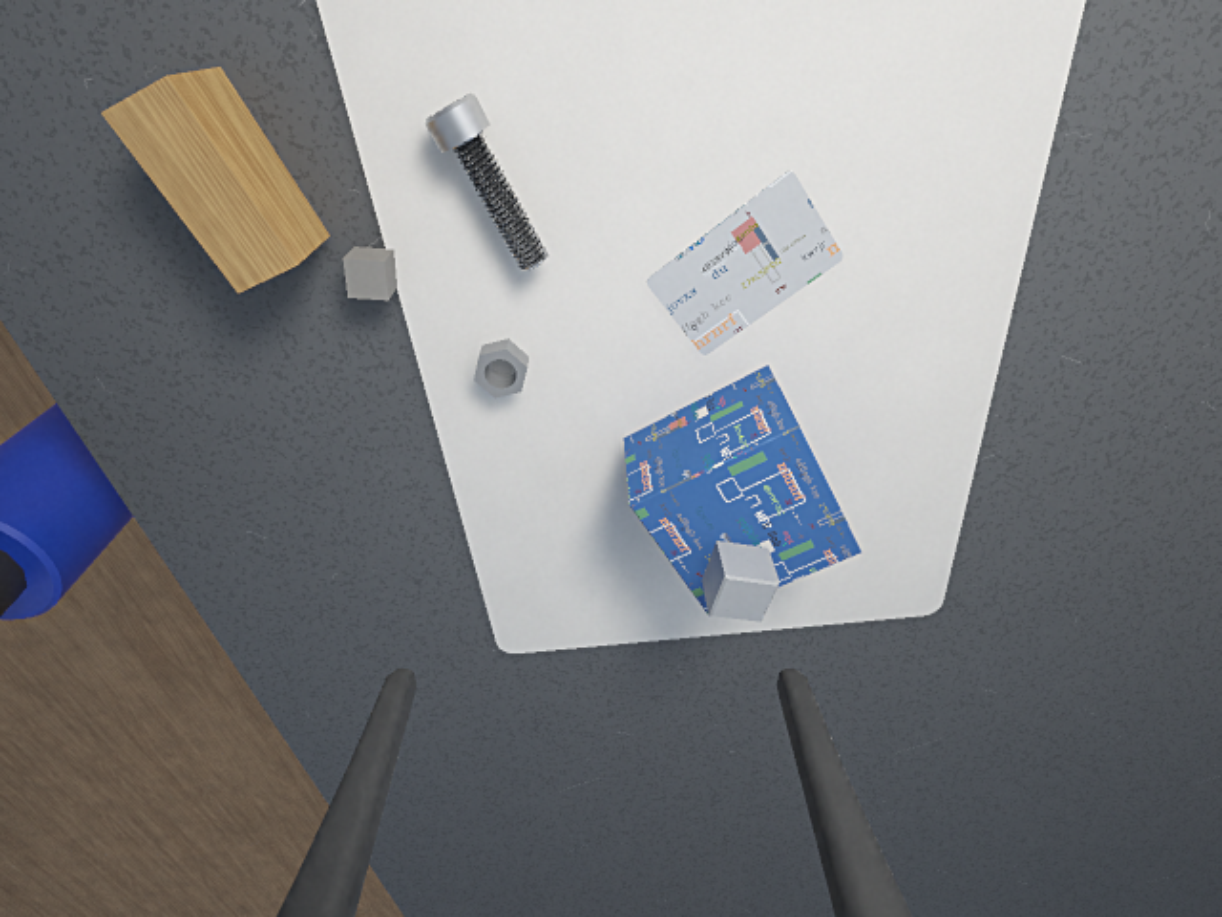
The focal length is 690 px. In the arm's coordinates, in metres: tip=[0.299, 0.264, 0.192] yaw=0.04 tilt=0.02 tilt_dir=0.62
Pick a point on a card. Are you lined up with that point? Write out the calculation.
Card: pixel (747, 264)
Where the gripper would land: (589, 259)
Offset right in the image ≈ 0.079 m
Offset up in the image ≈ -0.002 m
Image right, in the arm's axes = (cos(yaw), sin(yaw)) = (cos(0.04), sin(0.04)) = (0.999, 0.040)
Image up, in the arm's axes = (-sin(yaw), cos(yaw)) = (-0.040, 0.999)
Move = offset right × image right + offset up × image up = 0.079 × (0.999, 0.040) + (-0.002) × (-0.040, 0.999) = (0.079, 0.001) m
New position = tip + move = (0.299, 0.264) + (0.079, 0.001) = (0.378, 0.265) m
Length of the move = √(0.079² + 0.001²) = 0.079 m
Lined up (within 0.02 m)? 0.079 ≥ 0.02, so no
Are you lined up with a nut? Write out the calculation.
Nut: pixel (501, 383)
Where the gripper would land: (589, 259)
Offset right in the image ≈ -0.048 m
Offset up in the image ≈ -0.065 m
Image right, in the arm's axes = (cos(yaw), sin(yaw)) = (cos(0.04), sin(0.04)) = (0.999, 0.040)
Image up, in the arm's axes = (-sin(yaw), cos(yaw)) = (-0.040, 0.999)
Move = offset right × image right + offset up × image up = -0.048 × (0.999, 0.040) + (-0.065) × (-0.040, 0.999) = (-0.045, -0.067) m
New position = tip + move = (0.299, 0.264) + (-0.045, -0.067) = (0.254, 0.197) m
Length of the move = √((-0.045)² + (-0.067)²) = 0.081 m
Lined up (within 0.02 m)? 0.081 ≥ 0.02, so no
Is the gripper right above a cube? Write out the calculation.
Cube: pixel (371, 274)
Where the gripper would land: (589, 259)
Offset right in the image ≈ -0.103 m
Offset up in the image ≈ -0.002 m
Image right, in the arm's axes = (cos(yaw), sin(yaw)) = (cos(0.04), sin(0.04)) = (0.999, 0.040)
Image up, in the arm's axes = (-sin(yaw), cos(yaw)) = (-0.040, 0.999)
Move = offset right × image right + offset up × image up = -0.103 × (0.999, 0.040) + (-0.002) × (-0.040, 0.999) = (-0.103, -0.006) m
New position = tip + move = (0.299, 0.264) + (-0.103, -0.006) = (0.196, 0.258) m
Length of the move = √((-0.103)² + (-0.006)²) = 0.103 m
Lined up (within 0.02 m)? 0.103 ≥ 0.02, so no
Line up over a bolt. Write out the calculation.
Bolt: pixel (487, 176)
Where the gripper would land: (589, 259)
Offset right in the image ≈ -0.045 m
Offset up in the image ≈ 0.042 m
Image right, in the arm's axes = (cos(yaw), sin(yaw)) = (cos(0.04), sin(0.04)) = (0.999, 0.040)
Image up, in the arm's axes = (-sin(yaw), cos(yaw)) = (-0.040, 0.999)
Move = offset right × image right + offset up × image up = -0.045 × (0.999, 0.040) + 0.042 × (-0.040, 0.999) = (-0.047, 0.040) m
New position = tip + move = (0.299, 0.264) + (-0.047, 0.040) = (0.252, 0.304) m
Length of the move = √((-0.047)² + 0.040²) = 0.062 m
Lined up to begin with (within 0.02 m)? 0.062 ≥ 0.02, so no
